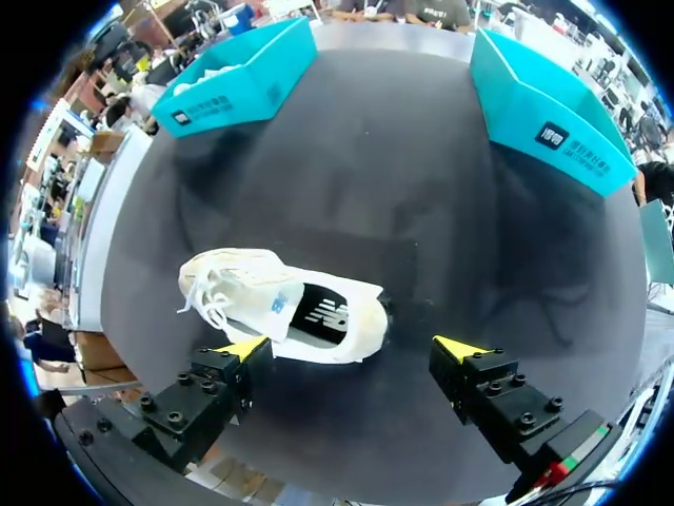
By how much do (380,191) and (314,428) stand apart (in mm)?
344

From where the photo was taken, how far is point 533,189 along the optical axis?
0.875 feet

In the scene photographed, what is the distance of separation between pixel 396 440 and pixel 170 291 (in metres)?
0.450

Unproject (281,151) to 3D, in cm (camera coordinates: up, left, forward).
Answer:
(18.5, 12.1, 33.4)

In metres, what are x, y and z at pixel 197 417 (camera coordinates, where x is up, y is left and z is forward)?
(-0.045, 0.044, 0.039)

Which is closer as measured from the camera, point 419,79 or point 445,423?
point 445,423

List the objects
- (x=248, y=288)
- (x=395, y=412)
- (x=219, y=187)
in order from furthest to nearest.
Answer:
(x=219, y=187) > (x=395, y=412) > (x=248, y=288)

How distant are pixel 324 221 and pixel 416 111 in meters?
0.266

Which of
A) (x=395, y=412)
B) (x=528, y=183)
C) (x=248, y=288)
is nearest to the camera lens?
(x=248, y=288)

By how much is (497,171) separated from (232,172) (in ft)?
1.505

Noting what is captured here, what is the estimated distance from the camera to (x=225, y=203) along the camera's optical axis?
327mm

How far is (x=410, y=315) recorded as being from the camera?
256mm

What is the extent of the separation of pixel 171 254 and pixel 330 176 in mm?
340

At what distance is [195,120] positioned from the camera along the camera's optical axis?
351mm

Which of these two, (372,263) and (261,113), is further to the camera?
(261,113)

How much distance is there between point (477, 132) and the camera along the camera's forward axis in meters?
0.300

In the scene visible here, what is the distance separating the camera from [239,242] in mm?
307

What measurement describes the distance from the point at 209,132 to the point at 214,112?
7.8cm

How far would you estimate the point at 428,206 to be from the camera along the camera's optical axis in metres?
0.282

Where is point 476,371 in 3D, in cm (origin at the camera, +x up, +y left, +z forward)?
(-4.1, -4.6, 6.4)

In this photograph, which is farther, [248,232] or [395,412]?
[248,232]

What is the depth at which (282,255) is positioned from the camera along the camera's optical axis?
0.293 m

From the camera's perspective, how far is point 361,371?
248 mm
